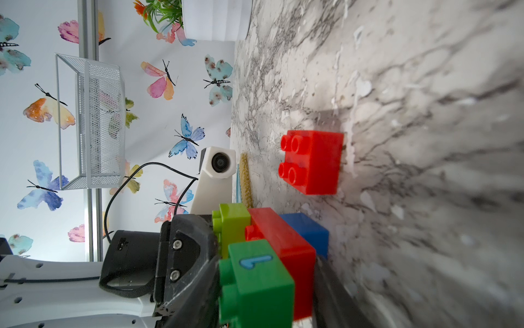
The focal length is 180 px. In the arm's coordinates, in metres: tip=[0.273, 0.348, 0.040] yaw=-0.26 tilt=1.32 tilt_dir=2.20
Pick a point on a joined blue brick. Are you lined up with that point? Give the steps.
Joined blue brick: at (312, 231)
Spot straight below the gripper: (326, 261)
Error right in the image ≈ 0.001 m
Error up in the image ≈ 0.015 m
Image right, in the arm's axes = (cos(yaw), sin(yaw)) = (cos(-0.26), sin(-0.26)) = (0.966, -0.257)
Image up, in the arm's axes = (-sin(yaw), cos(yaw)) = (0.257, 0.966)
Move = error right · image right + error up · image up = 0.001 · (0.966, -0.257) + 0.015 · (0.257, 0.966) = (0.005, 0.014) m
Goal = tip + move = (0.273, 0.348) + (0.005, 0.014) = (0.278, 0.362) m
Length of the move = √(0.005² + 0.014²) = 0.015 m
Lined up (within 0.02 m)? 0.015 < 0.02, so yes
